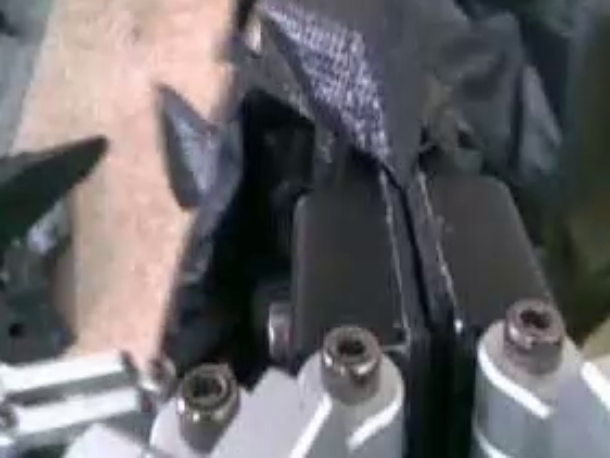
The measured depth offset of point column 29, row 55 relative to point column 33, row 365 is 21.9 inches.
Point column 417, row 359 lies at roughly 3.7 inches from the camera.
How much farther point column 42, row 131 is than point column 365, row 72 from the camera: 24.0 inches.
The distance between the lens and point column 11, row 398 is 7.8 inches.
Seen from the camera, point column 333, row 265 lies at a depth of 4.0 inches.
